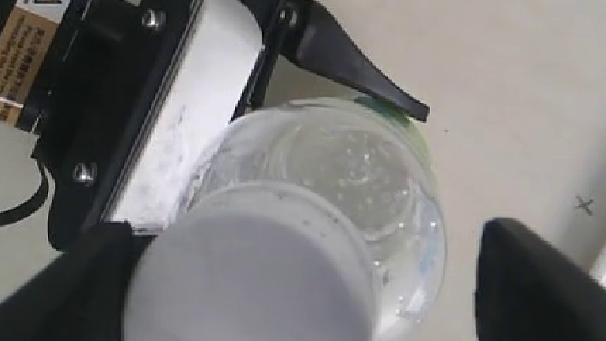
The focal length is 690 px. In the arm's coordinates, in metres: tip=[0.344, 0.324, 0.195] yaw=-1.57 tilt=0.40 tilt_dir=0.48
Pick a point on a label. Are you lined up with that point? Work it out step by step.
Label: at (42, 3)
Spot straight below the gripper: (311, 273)
Gap right in the picture: about -0.112 m
Gap up in the picture: about 0.057 m
Picture right, in the arm's axes = (cos(yaw), sin(yaw)) = (cos(-1.57), sin(-1.57)) = (0.001, -1.000)
Picture up, in the arm's axes = (-sin(yaw), cos(yaw)) = (1.000, 0.001)
Move = gap right * picture right + gap up * picture up = -0.112 * (0.001, -1.000) + 0.057 * (1.000, 0.001) = (0.057, 0.112) m
Goal = tip + move = (0.344, 0.324) + (0.057, 0.112) = (0.401, 0.436) m
Distance to move = sqrt(0.057^2 + 0.112^2) = 0.126 m
Lined up (within 0.02 m)? 0.126 >= 0.02, so no
